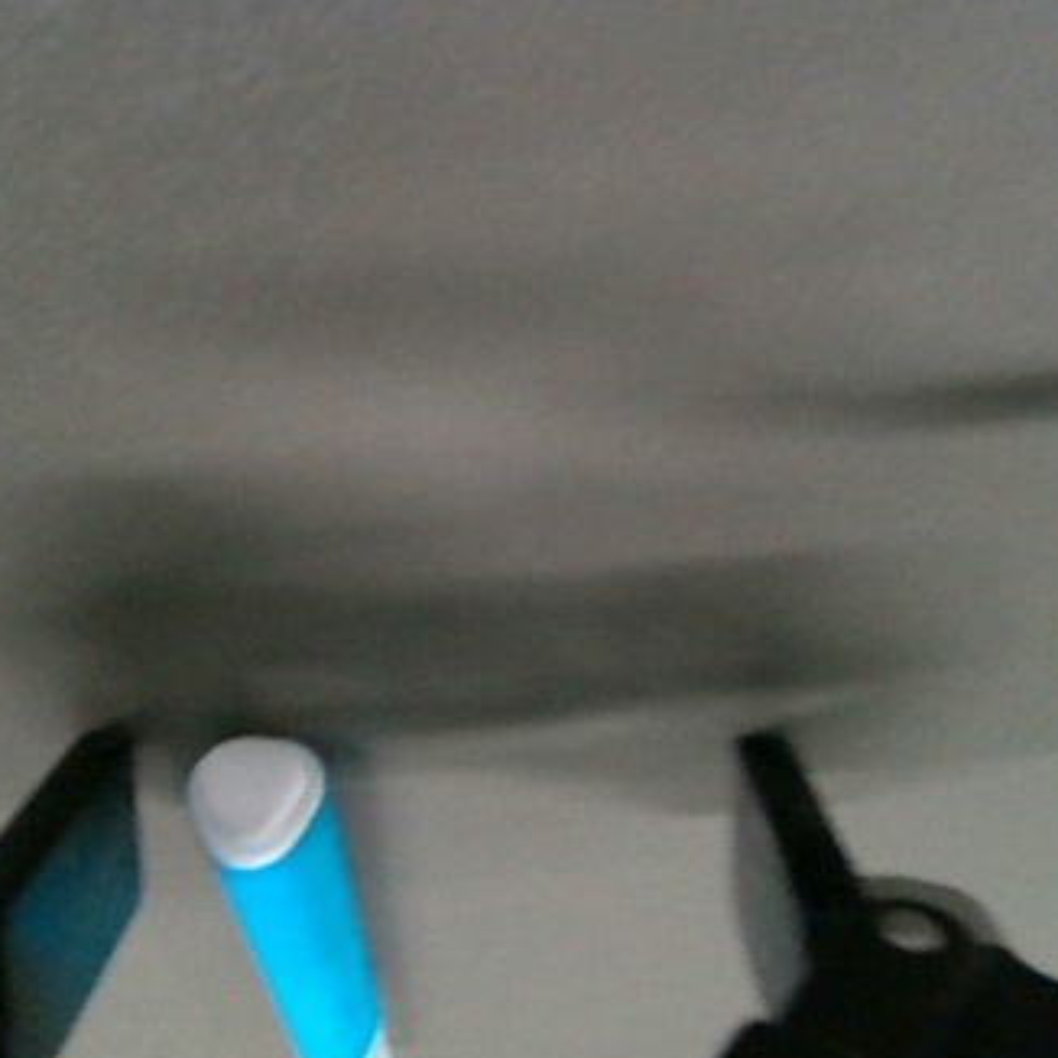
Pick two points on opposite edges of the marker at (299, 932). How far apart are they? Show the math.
Physical size ≈ 1.4 cm
Endpoints: (248, 950), (359, 913)
Apparent size = √((359 − 248)² + (950 − 913)²) = 117 px
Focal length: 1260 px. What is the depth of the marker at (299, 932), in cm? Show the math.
Depth = focal length × physical size / apparent size = 1260 × 1.4 / 117 = 15.1 cm
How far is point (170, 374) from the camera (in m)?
0.10
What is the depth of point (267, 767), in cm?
14.2
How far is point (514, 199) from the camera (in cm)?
8.7
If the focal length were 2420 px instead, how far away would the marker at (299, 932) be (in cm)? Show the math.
Depth = focal length × physical size / apparent size = 2420 × 1.4 / 117 = 29.0 cm
